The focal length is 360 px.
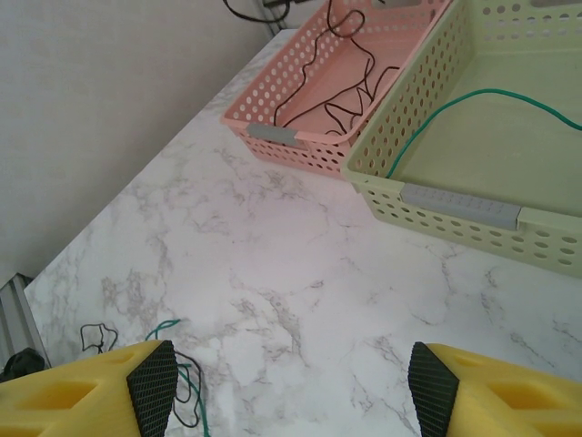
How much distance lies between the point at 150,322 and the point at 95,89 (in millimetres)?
439

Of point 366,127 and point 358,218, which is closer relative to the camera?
point 366,127

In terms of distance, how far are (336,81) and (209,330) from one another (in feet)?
1.311

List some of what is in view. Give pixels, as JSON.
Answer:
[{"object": "single green cable", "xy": [474, 93]}]

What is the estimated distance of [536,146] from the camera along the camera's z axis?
0.334 meters

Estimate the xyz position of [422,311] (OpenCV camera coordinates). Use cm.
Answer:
(10.8, 7.5, 29.5)

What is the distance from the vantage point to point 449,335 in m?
0.276

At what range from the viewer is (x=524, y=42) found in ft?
1.320

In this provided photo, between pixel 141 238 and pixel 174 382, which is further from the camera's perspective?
pixel 141 238

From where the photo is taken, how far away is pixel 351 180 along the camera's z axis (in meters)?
0.303

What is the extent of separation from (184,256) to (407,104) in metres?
0.324

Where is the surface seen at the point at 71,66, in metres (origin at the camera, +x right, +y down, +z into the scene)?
(-0.362, -0.256, 0.587)

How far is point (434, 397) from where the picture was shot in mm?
82

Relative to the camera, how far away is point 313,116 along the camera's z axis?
1.698ft

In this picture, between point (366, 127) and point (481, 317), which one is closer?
point (481, 317)

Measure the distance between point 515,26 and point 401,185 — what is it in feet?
0.918

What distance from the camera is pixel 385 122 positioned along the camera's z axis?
0.343 meters

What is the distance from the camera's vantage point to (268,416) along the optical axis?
300mm
